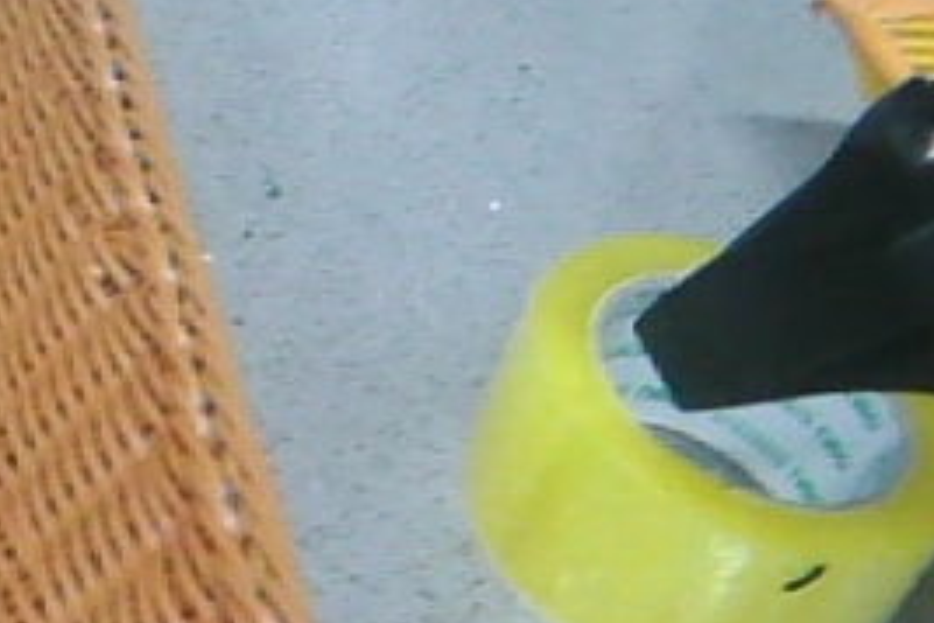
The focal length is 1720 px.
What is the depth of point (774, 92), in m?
0.615
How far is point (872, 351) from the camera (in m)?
0.310
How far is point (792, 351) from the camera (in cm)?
32.1
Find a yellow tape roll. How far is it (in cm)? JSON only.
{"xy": [746, 544], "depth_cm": 35.6}
